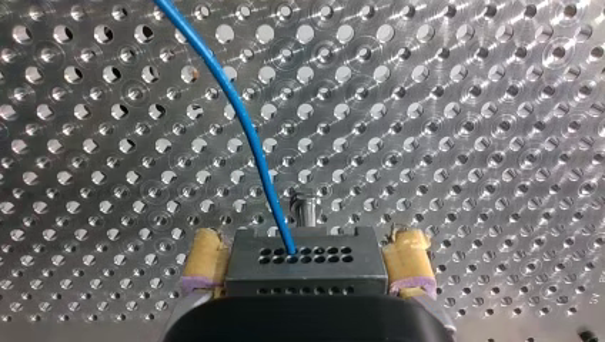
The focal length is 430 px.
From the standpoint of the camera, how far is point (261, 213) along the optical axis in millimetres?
266

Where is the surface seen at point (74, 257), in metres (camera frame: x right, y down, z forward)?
(-0.148, 0.048, 0.279)

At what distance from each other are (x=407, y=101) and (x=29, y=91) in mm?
202

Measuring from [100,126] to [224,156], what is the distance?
2.71 inches

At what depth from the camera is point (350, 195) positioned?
26.3 cm

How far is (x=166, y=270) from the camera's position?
0.287 metres

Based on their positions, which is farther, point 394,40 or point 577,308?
point 577,308

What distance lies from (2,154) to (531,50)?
0.969 feet

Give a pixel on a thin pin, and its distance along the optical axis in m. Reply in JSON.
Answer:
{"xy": [307, 210], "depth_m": 0.257}

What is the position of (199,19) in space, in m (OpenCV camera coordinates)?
(-0.052, -0.081, 0.212)

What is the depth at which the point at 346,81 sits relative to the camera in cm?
23.0

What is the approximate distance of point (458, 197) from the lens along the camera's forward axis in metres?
0.265

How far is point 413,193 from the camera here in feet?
0.862

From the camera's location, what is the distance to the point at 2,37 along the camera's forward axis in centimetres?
21.5

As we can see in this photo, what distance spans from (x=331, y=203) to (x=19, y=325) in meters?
0.242

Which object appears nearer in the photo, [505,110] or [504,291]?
[505,110]

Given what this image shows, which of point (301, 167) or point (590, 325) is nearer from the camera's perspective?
point (301, 167)

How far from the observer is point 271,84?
22.9cm
